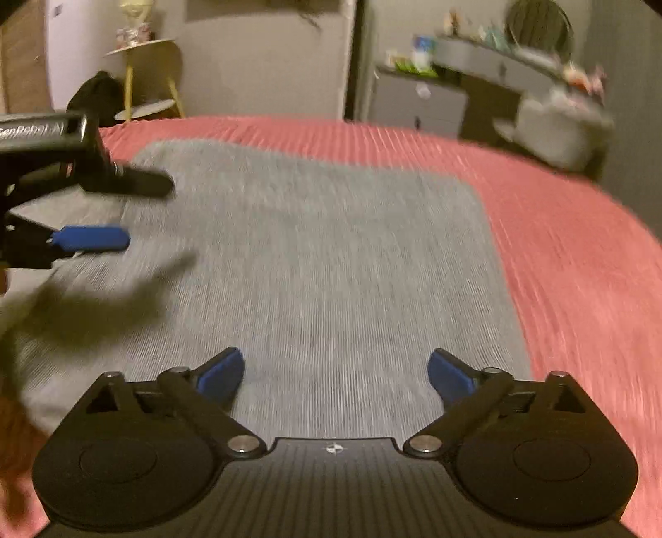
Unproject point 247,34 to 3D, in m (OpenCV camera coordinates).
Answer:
(-0.480, -1.373, 1.261)

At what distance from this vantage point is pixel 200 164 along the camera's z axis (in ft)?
0.663

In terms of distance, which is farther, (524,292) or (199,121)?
(199,121)

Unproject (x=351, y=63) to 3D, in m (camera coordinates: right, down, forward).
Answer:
(0.087, -0.986, 1.143)

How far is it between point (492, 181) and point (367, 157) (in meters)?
0.166

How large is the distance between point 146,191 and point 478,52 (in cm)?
135.7

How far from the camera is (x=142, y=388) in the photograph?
73mm

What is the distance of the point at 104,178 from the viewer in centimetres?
9.1

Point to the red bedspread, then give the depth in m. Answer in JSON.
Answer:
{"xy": [579, 257], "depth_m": 0.252}

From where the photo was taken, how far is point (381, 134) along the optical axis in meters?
0.409

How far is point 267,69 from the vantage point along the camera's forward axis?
1.413 m

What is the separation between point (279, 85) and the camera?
58.42 inches

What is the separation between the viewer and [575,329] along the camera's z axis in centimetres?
18.5

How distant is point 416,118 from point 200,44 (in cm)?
134.1

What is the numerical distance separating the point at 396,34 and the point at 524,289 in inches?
61.22

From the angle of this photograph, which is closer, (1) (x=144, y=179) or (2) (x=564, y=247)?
(1) (x=144, y=179)

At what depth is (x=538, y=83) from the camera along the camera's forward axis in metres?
0.900

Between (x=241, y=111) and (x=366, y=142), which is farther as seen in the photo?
(x=241, y=111)
